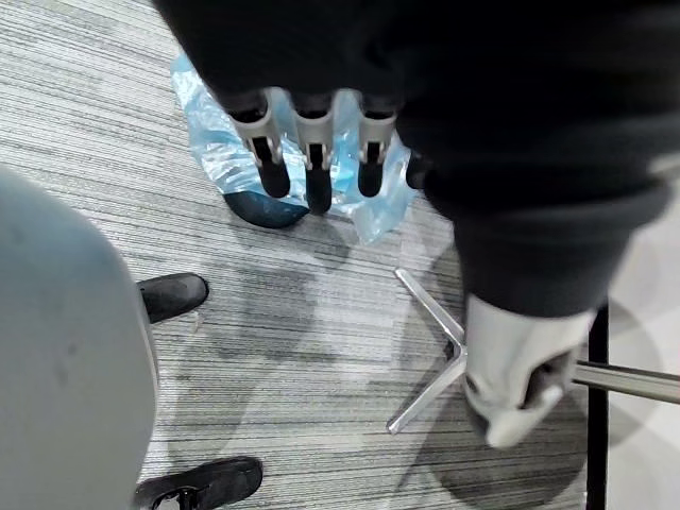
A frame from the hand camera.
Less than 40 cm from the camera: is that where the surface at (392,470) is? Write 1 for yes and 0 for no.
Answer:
0
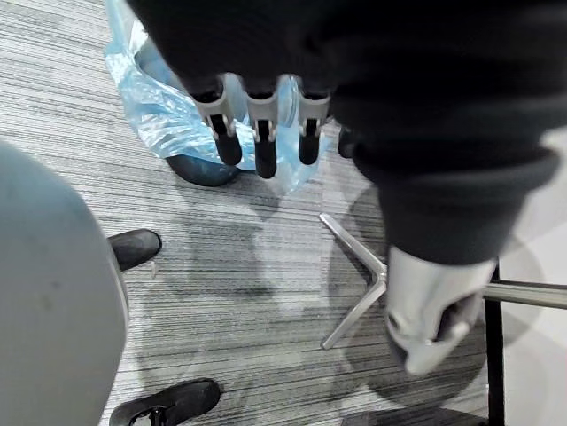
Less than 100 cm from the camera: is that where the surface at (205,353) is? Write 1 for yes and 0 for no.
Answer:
1
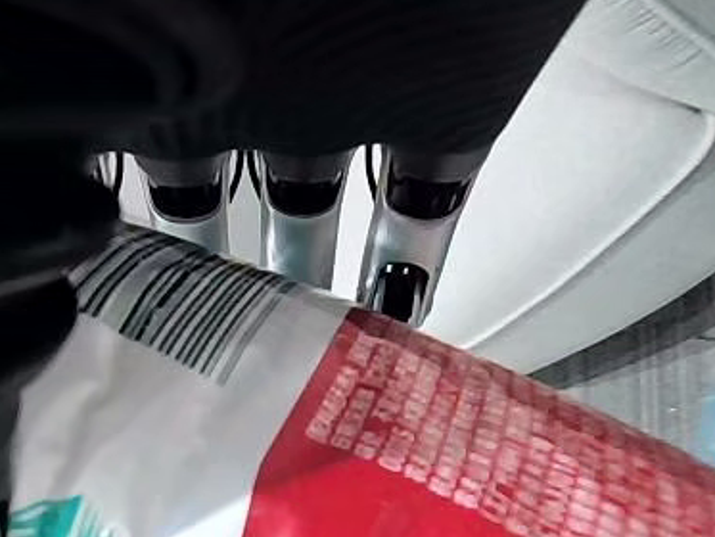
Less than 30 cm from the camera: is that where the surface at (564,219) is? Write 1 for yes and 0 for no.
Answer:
0
